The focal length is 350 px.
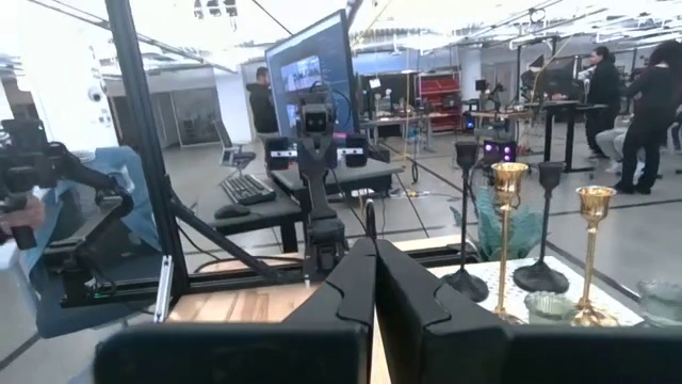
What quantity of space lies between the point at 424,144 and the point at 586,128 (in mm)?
2097

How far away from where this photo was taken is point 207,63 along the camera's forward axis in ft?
15.067

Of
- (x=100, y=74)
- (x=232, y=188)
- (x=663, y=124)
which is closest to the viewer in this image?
(x=232, y=188)

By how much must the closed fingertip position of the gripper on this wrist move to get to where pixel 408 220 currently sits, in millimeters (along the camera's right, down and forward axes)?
(686, 259, 3469)

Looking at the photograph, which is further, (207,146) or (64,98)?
(207,146)

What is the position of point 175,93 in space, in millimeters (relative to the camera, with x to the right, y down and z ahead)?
(-2245, -1352, 4652)

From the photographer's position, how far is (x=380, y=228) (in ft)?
11.157

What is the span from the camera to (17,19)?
3056mm

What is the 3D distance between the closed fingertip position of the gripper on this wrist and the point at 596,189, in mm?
355

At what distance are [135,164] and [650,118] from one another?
425.5 centimetres

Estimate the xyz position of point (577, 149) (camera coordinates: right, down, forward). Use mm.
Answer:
(3181, -586, 4627)

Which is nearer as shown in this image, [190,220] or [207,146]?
[190,220]

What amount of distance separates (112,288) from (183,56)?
14.722ft

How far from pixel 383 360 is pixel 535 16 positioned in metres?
5.816

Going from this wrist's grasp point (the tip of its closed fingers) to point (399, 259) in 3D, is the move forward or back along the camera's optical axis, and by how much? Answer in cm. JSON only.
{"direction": "back", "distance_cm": 2.3}

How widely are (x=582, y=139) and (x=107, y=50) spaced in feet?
19.947

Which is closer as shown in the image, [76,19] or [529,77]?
[76,19]

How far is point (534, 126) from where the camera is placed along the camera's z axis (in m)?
4.780

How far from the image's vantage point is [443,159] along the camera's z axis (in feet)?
17.340

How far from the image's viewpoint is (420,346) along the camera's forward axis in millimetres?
61

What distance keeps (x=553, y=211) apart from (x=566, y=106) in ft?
5.660

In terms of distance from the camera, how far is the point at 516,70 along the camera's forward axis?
16.397ft

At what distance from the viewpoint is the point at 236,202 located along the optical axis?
4.182ft

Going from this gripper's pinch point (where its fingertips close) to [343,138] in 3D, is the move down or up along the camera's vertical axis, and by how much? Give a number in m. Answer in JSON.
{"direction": "up", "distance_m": 0.123}

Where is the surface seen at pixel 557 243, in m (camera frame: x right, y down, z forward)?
(1.730, 0.402, 2.741)

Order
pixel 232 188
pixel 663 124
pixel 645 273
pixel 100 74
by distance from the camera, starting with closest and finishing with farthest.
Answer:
pixel 232 188
pixel 645 273
pixel 663 124
pixel 100 74

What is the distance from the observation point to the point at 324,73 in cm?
116.1
